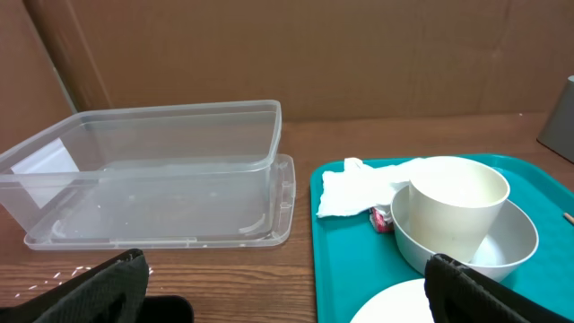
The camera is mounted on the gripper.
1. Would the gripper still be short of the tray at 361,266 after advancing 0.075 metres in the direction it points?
yes
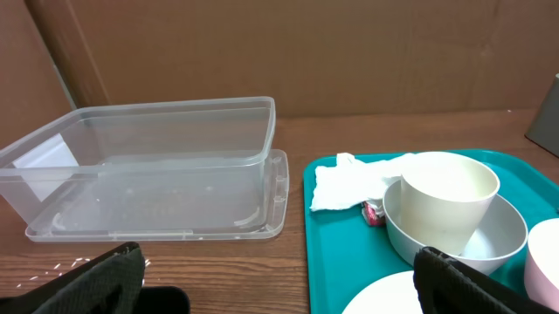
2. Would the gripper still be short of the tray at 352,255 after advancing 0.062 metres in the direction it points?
yes
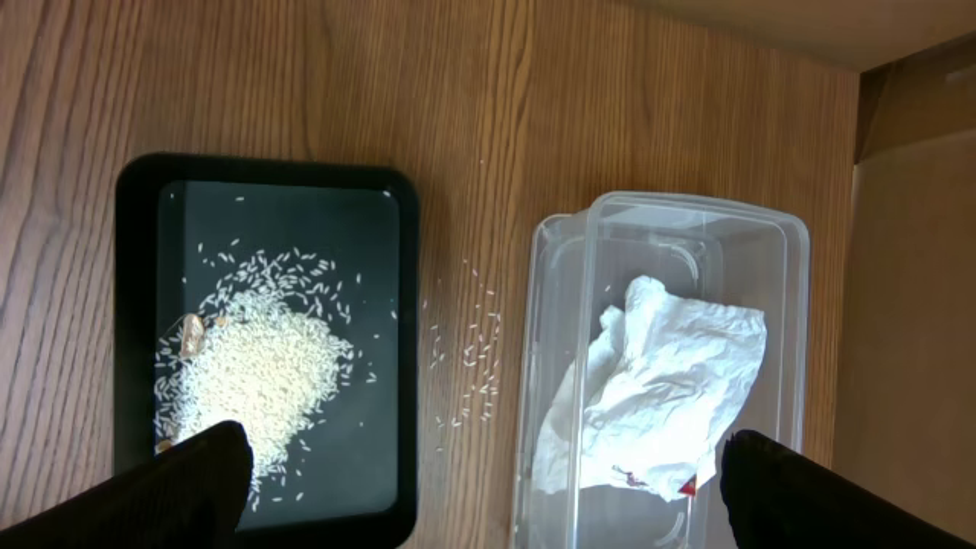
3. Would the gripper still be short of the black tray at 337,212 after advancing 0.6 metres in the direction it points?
no
